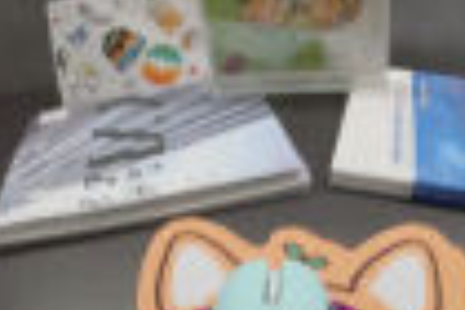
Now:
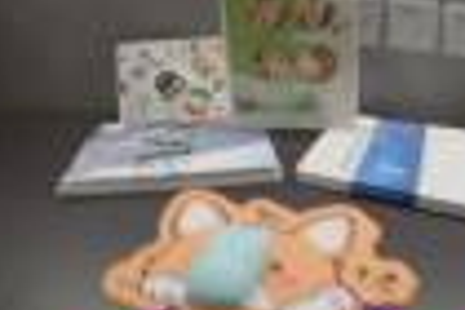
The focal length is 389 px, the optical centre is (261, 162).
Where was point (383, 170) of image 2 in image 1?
[449, 159]
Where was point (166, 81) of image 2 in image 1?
[116, 43]
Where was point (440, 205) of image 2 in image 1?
out of view
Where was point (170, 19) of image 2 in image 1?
out of view
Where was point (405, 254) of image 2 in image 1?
out of view
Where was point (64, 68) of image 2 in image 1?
out of view
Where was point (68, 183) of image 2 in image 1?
out of view
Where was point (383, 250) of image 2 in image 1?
out of view
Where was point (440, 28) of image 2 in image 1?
out of view
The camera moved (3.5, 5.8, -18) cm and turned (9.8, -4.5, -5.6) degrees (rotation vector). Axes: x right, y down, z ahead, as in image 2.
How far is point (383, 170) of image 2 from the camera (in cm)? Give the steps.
In image 1: (449, 159)
Lens distortion: too large to triangulate
Estimated depth ≈ 48.6 cm
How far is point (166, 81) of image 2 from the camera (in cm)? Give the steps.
In image 1: (116, 43)
Lens distortion: too large to triangulate
Estimated depth ≈ 67.5 cm
